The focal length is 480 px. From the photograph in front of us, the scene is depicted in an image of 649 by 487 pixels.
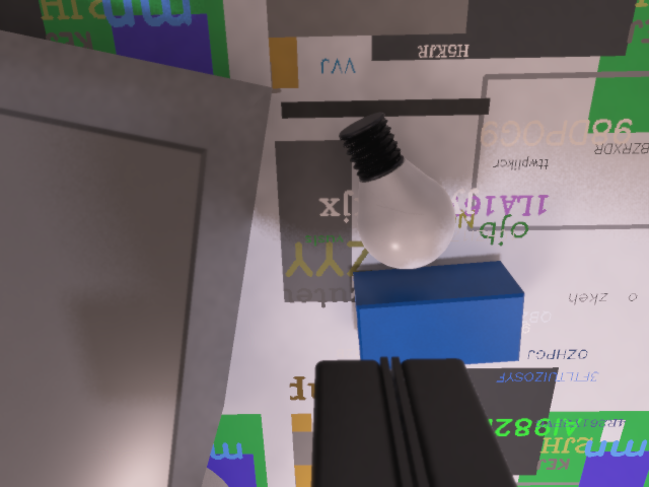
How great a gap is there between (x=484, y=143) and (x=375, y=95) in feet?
0.14

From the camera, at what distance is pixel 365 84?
169 millimetres

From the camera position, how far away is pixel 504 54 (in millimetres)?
164

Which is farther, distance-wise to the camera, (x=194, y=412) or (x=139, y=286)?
(x=194, y=412)

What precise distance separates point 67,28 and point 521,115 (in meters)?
0.16

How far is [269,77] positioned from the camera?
0.17 metres

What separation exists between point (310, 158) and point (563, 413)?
167mm

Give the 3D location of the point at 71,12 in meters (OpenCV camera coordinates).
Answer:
(-0.084, -0.076, 0.160)

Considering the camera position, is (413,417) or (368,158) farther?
(368,158)

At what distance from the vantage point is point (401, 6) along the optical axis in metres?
0.16

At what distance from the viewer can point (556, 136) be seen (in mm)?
175

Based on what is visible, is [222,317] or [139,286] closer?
[139,286]

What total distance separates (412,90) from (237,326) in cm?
11.9

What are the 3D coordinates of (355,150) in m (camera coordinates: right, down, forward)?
(0.010, -0.030, 0.155)

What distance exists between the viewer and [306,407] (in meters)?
0.23

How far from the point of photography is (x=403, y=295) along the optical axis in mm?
176

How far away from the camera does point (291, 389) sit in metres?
0.22
